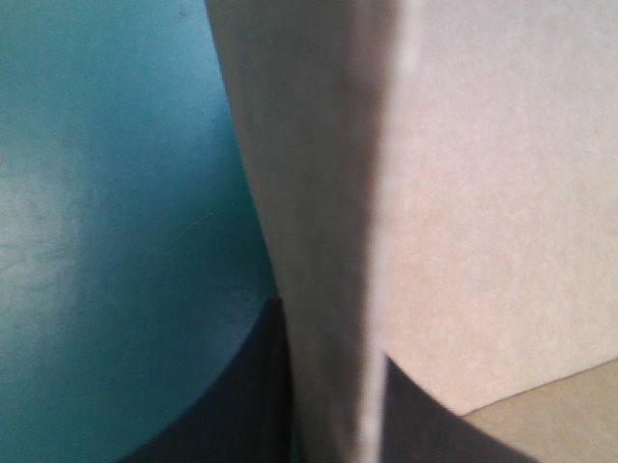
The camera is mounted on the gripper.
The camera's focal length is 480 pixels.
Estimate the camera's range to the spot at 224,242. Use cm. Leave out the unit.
21.7
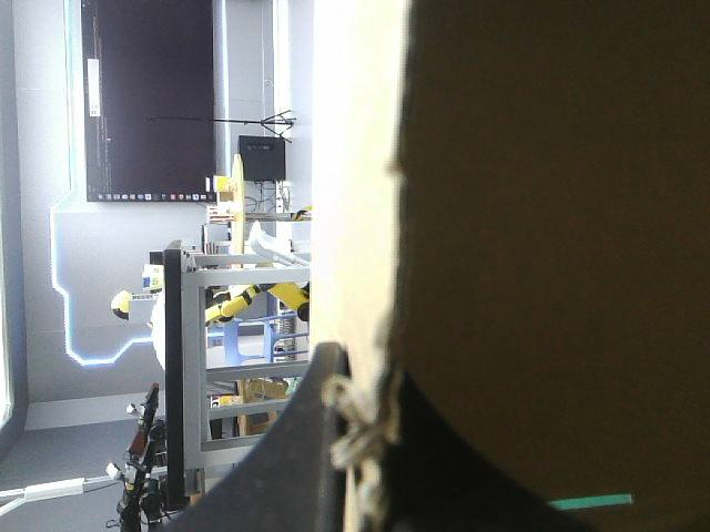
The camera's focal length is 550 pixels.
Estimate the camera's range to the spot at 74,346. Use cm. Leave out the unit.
551.3
